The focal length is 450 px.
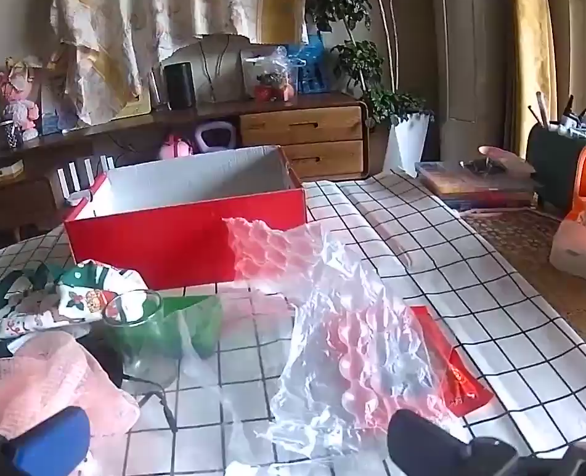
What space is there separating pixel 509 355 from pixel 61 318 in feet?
1.37

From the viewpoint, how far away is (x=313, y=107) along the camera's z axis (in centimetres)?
185.1

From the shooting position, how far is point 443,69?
1.91 meters

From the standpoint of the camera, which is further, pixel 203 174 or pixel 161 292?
pixel 203 174

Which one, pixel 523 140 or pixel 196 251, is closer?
pixel 196 251

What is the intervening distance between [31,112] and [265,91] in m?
1.12

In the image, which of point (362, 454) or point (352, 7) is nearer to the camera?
point (362, 454)

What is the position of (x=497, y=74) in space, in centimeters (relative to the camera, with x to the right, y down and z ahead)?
(88.5, -72.2, 175.4)

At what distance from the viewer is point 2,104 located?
6.027ft

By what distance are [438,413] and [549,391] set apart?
11.9 centimetres

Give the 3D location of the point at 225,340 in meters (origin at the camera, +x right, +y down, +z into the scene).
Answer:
(-0.066, 0.100, 0.441)

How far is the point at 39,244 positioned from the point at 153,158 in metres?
1.52

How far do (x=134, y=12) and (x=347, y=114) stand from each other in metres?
1.04

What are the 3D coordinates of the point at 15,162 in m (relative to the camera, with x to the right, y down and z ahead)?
(-1.241, -0.385, 1.803)

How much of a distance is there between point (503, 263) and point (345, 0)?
159.4 cm

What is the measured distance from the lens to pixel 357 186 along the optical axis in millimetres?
841

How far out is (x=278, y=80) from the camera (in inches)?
74.02

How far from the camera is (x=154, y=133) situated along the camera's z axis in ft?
6.94

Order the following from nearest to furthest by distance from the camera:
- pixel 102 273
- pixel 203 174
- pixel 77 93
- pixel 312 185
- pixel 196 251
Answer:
pixel 102 273 → pixel 196 251 → pixel 203 174 → pixel 312 185 → pixel 77 93

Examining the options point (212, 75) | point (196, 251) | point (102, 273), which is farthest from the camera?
point (212, 75)

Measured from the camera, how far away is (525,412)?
0.33 metres

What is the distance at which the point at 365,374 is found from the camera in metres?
0.35

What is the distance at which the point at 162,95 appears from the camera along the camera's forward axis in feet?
6.62
